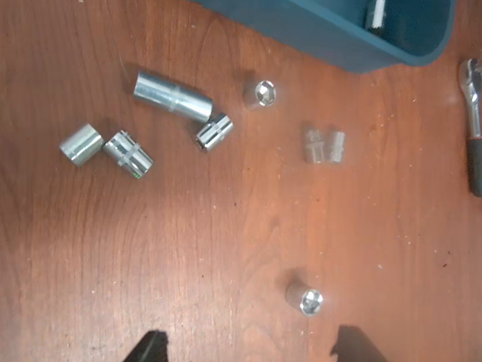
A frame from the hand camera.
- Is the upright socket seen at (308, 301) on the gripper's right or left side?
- Pretty sure it's right.
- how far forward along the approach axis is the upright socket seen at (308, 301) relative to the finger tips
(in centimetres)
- Around 9.9 centimetres forward.
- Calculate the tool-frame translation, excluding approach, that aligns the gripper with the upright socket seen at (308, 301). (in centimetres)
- The gripper should go 4.0 centimetres right and 10.4 centimetres down.
